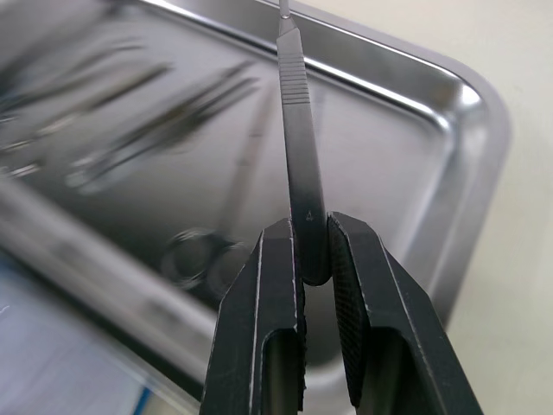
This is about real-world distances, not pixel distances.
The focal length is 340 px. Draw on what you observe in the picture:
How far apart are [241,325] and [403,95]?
0.580ft

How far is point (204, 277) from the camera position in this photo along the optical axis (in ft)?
0.483

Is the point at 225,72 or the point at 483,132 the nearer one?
the point at 483,132

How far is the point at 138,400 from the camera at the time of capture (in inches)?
5.00

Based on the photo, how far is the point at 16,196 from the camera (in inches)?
6.60

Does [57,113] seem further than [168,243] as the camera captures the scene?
Yes

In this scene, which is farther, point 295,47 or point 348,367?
point 295,47

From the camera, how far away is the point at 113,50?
0.225 m

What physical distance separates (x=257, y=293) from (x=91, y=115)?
0.181m

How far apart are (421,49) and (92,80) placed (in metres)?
0.198

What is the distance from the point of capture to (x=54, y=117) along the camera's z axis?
195 millimetres

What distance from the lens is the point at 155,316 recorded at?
5.49 inches

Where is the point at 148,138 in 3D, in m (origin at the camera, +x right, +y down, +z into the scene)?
(-0.071, -0.037, 0.187)

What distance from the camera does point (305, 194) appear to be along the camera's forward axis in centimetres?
9.8

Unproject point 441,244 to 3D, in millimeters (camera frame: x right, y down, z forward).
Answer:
(74, 18, 149)

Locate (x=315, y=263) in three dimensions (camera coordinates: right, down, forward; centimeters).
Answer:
(1.1, 1.5, 8.9)

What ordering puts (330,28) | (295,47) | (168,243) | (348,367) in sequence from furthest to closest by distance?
(330,28)
(168,243)
(295,47)
(348,367)

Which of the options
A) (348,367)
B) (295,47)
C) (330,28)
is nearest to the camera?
(348,367)

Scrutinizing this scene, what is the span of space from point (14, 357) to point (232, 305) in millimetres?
128

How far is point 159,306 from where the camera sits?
5.56 inches

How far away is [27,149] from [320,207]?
17.6cm

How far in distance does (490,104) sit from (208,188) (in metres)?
0.153

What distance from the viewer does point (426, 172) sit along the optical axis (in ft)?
0.581
